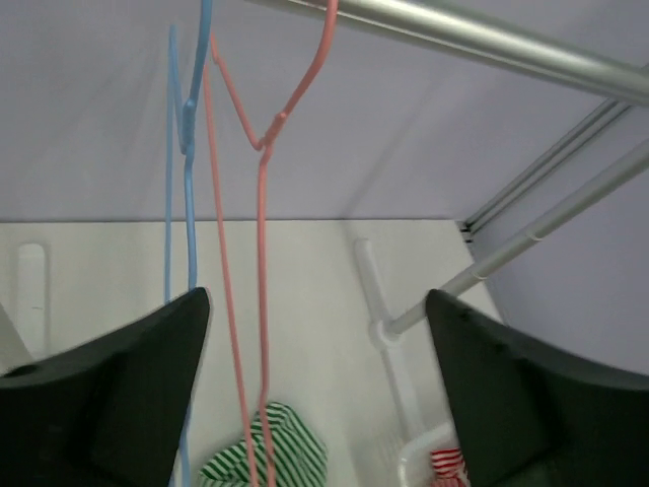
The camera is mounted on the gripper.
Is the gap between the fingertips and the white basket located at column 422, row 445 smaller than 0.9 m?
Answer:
yes
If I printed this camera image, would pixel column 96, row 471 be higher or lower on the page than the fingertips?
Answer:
lower
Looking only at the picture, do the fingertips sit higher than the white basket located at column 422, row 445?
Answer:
yes
